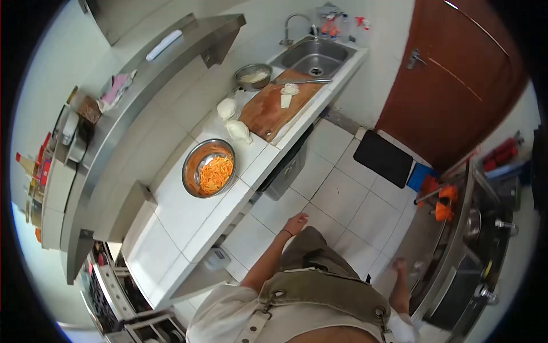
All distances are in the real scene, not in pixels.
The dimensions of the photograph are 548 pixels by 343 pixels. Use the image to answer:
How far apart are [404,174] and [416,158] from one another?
271 mm

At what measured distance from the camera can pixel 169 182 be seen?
610mm

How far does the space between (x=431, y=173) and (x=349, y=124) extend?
41.24 inches

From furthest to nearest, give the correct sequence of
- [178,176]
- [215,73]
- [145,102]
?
[215,73] → [178,176] → [145,102]

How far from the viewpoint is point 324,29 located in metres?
0.873

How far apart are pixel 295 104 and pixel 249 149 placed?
274 millimetres

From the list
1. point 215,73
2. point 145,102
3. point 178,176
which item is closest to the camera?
point 145,102

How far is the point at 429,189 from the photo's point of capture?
3.876 ft

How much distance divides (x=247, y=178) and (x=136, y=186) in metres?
0.526

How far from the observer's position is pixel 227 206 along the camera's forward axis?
61.8cm

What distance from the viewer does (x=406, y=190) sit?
1.330 meters

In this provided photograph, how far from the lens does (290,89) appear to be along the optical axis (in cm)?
72.0

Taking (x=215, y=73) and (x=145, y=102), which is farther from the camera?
(x=215, y=73)

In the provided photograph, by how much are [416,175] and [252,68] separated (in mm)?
1703

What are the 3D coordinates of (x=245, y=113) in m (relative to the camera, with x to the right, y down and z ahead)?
(-0.142, -0.248, 0.726)

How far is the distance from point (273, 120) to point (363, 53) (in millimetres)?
770

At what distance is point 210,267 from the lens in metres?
1.064

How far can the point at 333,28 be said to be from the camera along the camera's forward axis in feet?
2.742

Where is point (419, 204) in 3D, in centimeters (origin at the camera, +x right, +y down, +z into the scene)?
(134.7, 32.7, 123.3)

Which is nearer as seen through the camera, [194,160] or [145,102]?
[145,102]

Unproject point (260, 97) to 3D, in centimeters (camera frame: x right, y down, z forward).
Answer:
(-8.0, -33.1, 75.3)

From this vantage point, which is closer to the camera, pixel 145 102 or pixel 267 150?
pixel 145 102

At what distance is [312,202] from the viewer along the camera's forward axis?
1.439 m
